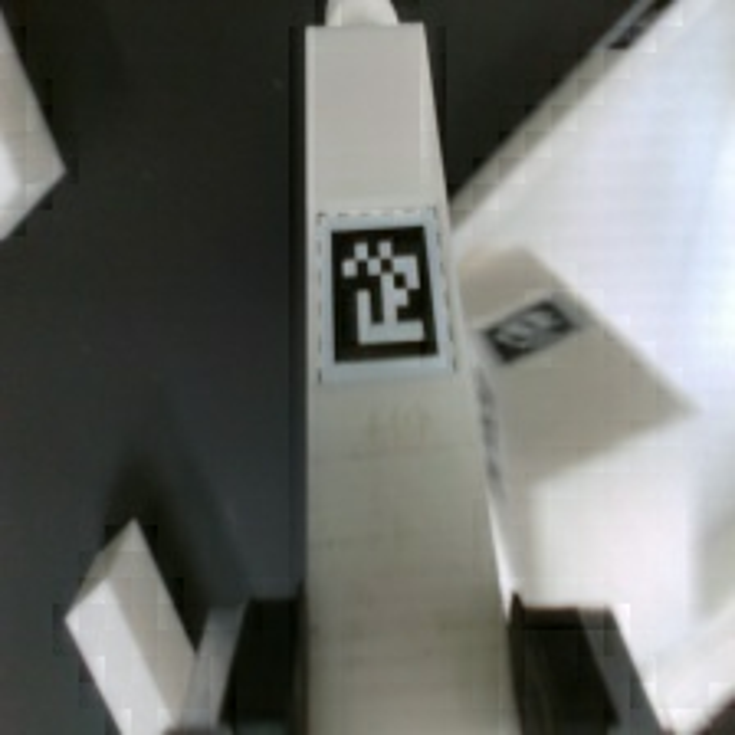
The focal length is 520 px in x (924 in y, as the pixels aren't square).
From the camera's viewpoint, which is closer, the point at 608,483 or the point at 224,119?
the point at 608,483

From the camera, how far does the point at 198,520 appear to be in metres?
0.240

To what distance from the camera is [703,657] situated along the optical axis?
0.233m

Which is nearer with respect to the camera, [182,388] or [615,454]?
[615,454]

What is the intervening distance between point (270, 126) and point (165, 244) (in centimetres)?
5.2

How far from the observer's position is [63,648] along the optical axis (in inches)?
9.72

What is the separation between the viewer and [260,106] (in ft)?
0.686

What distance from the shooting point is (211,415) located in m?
0.231

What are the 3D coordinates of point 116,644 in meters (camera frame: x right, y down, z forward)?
(-0.106, 0.066, 0.215)

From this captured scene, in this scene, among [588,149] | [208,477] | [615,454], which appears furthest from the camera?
[208,477]

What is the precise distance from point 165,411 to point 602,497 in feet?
0.594

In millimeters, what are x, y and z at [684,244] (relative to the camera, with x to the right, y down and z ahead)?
(134, -28, 224)

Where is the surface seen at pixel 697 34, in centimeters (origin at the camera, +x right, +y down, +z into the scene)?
(13.1, -7.4, 20.9)

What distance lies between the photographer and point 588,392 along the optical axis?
0.442 feet

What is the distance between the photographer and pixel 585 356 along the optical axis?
0.475 feet

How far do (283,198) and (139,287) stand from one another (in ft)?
0.212

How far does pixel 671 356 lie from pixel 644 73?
0.072m

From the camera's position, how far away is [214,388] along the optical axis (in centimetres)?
22.9

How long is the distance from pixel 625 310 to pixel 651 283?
12 mm

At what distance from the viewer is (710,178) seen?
219mm

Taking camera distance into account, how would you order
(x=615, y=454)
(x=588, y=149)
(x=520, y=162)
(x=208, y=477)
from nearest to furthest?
(x=615, y=454), (x=520, y=162), (x=588, y=149), (x=208, y=477)

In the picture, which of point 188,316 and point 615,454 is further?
point 188,316

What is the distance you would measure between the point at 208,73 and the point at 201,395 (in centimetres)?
7.7
